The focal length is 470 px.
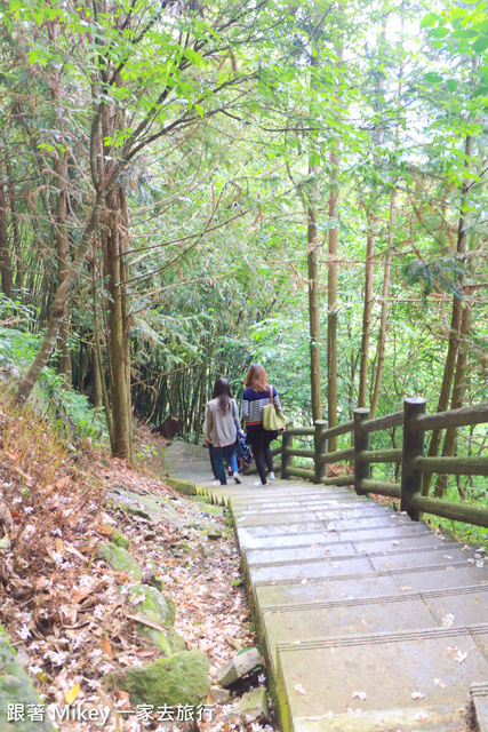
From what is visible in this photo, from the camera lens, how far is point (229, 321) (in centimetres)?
1141

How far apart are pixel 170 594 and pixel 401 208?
22.6 feet

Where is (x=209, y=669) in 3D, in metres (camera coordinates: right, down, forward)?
(-0.16, 1.40, 2.15)

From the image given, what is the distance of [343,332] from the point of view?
12.0m

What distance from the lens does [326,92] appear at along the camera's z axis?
13.8 feet

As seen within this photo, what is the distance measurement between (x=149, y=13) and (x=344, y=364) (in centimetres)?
943

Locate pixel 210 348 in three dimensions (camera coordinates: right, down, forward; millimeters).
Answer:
(-852, -456, 11992)

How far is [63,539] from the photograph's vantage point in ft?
8.04

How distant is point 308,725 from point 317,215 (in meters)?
7.92

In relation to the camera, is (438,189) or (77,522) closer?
(77,522)

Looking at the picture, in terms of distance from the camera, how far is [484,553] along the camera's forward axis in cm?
277

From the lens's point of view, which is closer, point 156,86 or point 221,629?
point 221,629

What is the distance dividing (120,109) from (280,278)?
16.0 feet

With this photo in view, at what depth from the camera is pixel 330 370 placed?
891 centimetres

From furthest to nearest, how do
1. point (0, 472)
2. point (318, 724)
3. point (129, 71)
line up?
1. point (129, 71)
2. point (0, 472)
3. point (318, 724)

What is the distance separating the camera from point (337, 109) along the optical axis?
415 cm

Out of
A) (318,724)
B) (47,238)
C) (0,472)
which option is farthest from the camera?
(47,238)

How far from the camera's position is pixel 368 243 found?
339 inches

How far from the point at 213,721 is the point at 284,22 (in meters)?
5.00

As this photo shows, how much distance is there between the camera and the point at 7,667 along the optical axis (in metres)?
1.31

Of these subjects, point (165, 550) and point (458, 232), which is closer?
point (165, 550)

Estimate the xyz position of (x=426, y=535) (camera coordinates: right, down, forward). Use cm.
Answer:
(129, 120, 330)

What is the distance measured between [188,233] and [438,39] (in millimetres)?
5358
